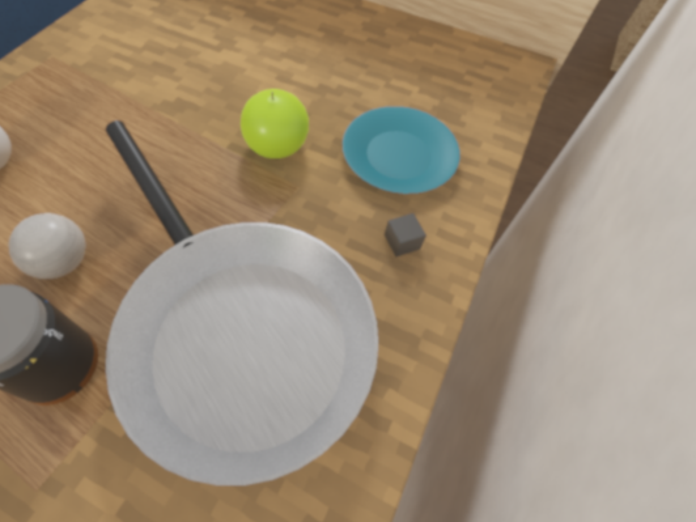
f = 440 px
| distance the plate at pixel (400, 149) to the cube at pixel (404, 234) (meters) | 0.152 |
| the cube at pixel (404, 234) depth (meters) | 0.475 |
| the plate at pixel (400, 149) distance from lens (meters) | 0.572 |
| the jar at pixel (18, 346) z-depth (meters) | 0.306 |
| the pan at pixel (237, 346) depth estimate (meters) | 0.429 |
